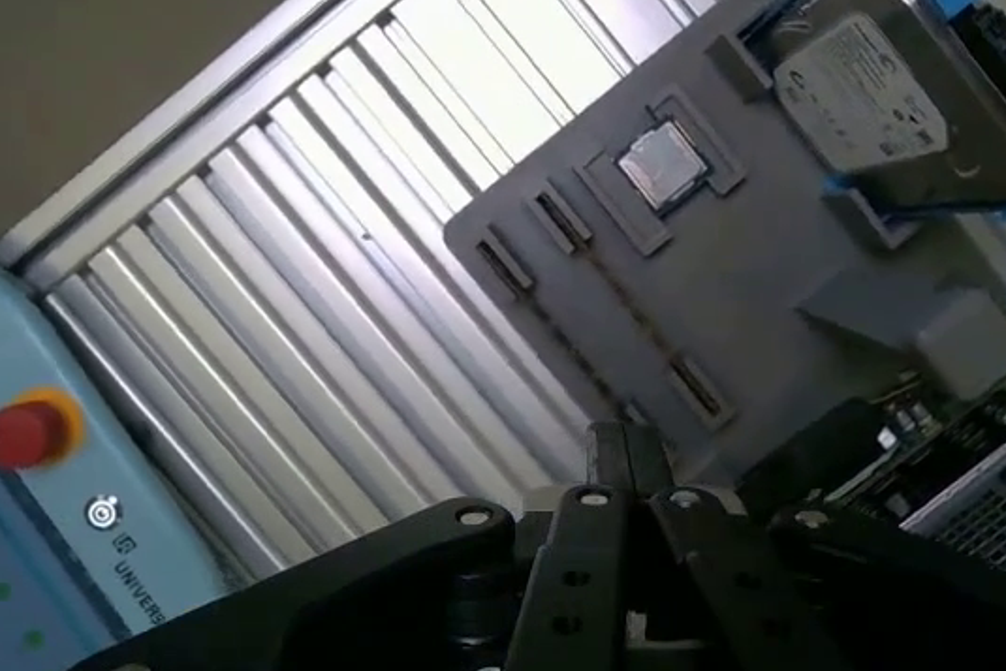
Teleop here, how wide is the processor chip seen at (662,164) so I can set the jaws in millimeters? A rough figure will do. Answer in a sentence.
Width-wise, the processor chip seen at (662,164) comes in at 34 millimetres.
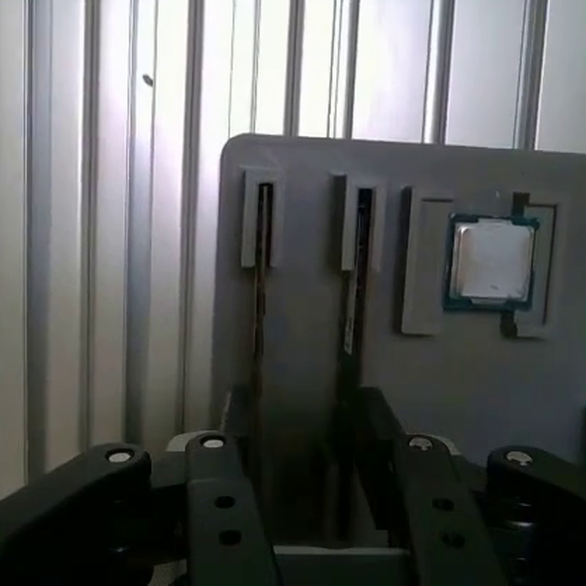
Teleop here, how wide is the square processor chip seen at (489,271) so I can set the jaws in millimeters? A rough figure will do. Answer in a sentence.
Width-wise, the square processor chip seen at (489,271) comes in at 34 millimetres.
